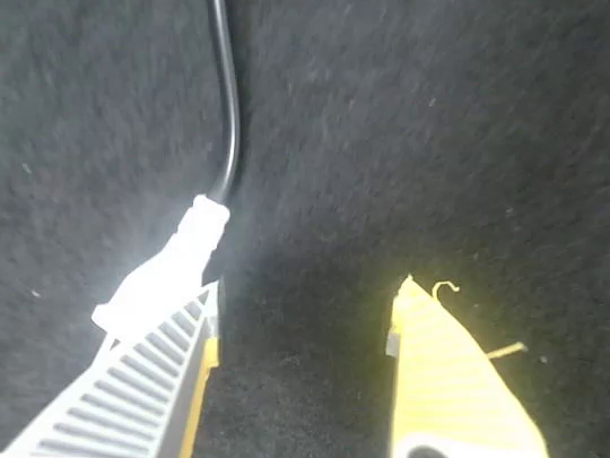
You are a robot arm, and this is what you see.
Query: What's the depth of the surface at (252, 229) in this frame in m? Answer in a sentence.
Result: The distance from the camera to the surface at (252, 229) is 0.128 m.
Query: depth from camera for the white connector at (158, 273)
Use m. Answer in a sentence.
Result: From where the picture was taken, the white connector at (158, 273) is about 0.117 m away.
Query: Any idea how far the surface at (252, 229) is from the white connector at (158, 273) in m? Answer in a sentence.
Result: The distance of the surface at (252, 229) from the white connector at (158, 273) is about 0.025 m.
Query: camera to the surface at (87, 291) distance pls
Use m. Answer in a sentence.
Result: In this image, the depth of the surface at (87, 291) is roughly 0.127 m.
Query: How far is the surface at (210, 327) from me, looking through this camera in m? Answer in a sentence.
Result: From where the picture was taken, the surface at (210, 327) is about 0.110 m away.
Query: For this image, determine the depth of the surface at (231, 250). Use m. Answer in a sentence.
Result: The surface at (231, 250) is at a depth of 0.129 m.
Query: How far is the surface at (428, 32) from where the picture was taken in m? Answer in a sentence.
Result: The depth of the surface at (428, 32) is 0.120 m.
